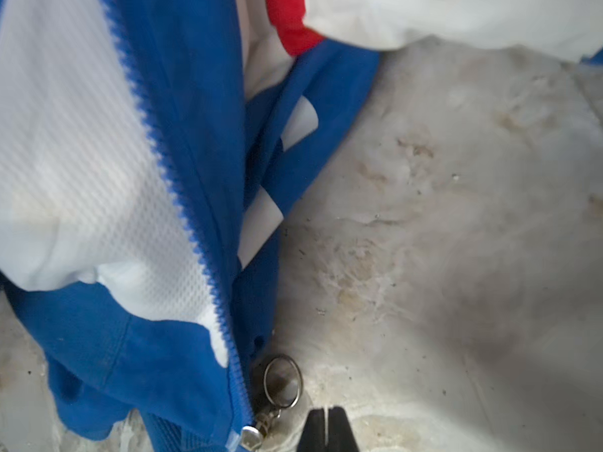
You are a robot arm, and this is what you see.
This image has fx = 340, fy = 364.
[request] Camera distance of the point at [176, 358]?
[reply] About 14.6 centimetres
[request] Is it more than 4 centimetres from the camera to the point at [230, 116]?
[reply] Yes
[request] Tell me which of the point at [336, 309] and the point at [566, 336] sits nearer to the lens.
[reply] The point at [566, 336]
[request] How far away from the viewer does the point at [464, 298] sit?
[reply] About 11.8 centimetres
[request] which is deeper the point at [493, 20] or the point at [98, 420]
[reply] The point at [98, 420]
